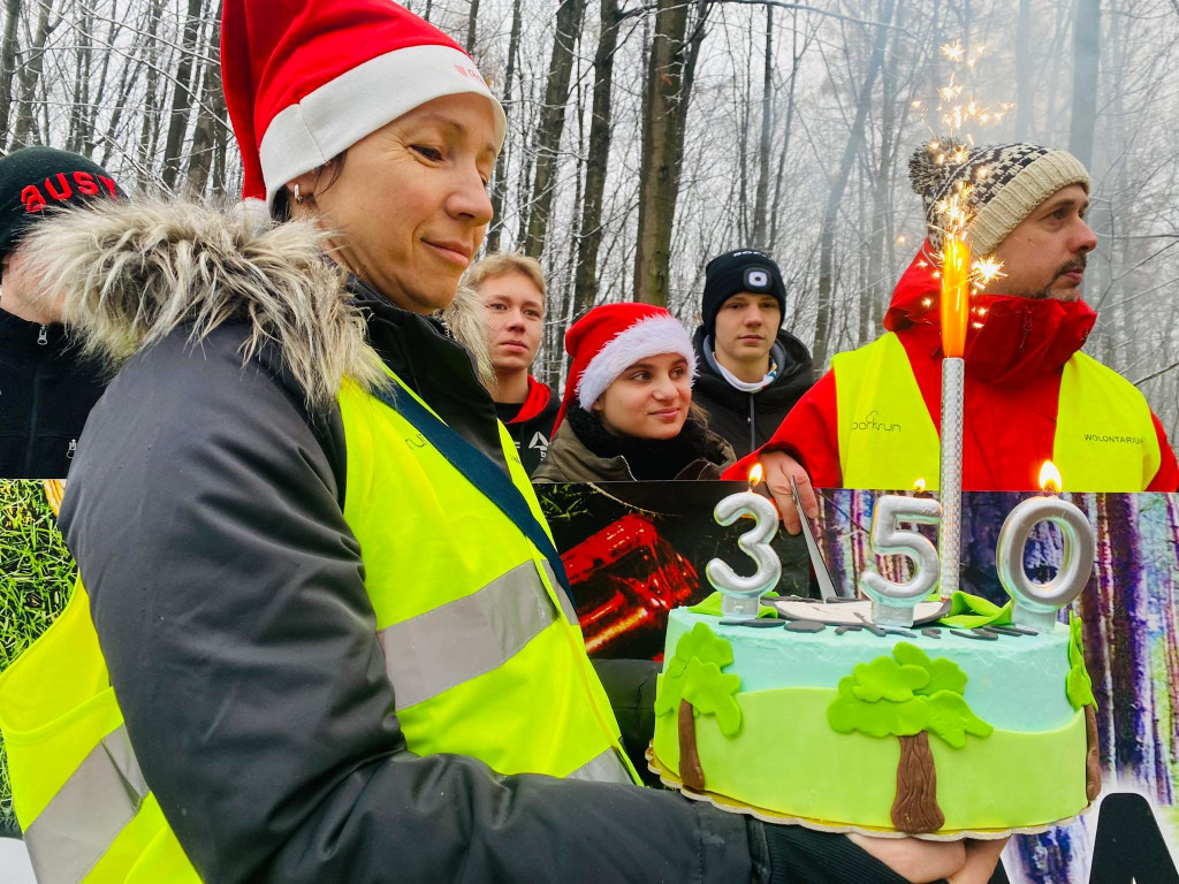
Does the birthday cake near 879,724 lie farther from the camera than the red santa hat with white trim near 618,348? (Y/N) N.
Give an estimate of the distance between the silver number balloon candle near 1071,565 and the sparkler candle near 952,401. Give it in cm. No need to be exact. 15 cm.
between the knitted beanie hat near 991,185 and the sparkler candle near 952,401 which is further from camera The knitted beanie hat.
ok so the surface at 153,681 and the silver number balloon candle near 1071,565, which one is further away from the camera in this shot The silver number balloon candle near 1071,565.
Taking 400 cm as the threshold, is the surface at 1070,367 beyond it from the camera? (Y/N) N.
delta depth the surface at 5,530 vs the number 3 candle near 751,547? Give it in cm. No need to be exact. 34 cm.
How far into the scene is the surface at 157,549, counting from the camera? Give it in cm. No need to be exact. 70 cm.
